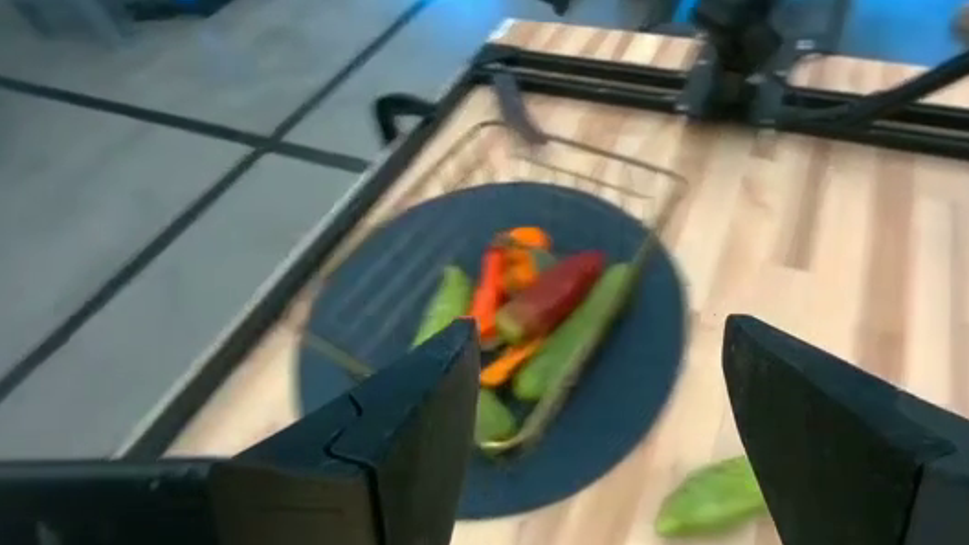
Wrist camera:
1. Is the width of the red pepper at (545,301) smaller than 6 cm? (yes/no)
Yes
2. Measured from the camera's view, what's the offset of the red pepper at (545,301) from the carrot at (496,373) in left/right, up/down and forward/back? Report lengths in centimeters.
right by 4.3 / up by 6.1 / forward by 1.3
